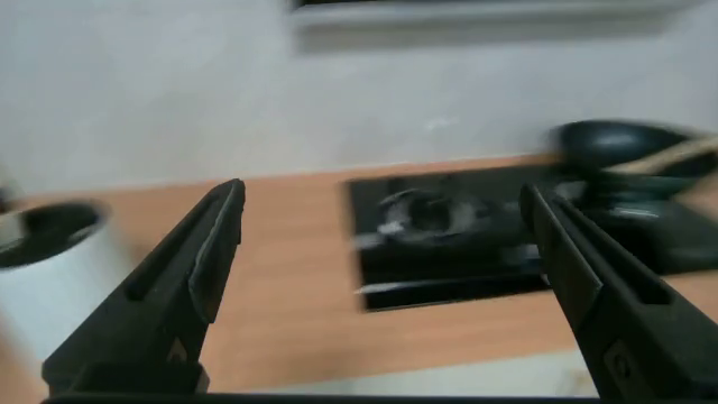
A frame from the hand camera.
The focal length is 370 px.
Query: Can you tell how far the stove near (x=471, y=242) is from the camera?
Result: Roughly 26.5 in
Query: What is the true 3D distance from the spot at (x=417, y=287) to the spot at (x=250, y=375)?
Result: Roughly 10.9 in
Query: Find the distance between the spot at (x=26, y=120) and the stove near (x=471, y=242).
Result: Roughly 39.8 in
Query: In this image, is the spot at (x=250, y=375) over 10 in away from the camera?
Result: Yes
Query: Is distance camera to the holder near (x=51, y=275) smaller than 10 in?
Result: No
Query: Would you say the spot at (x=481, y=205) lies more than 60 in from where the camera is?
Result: No
